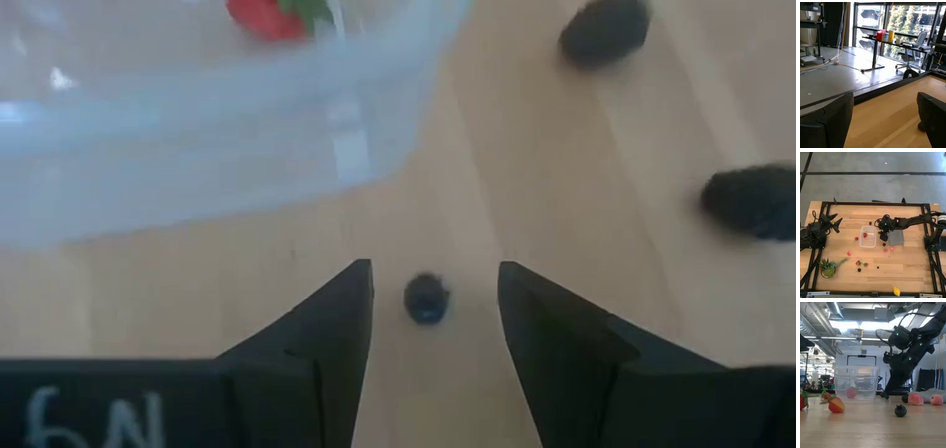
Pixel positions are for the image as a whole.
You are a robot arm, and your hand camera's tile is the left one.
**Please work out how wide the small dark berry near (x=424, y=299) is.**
1.4 cm.

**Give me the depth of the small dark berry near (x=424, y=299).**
12.2 cm.

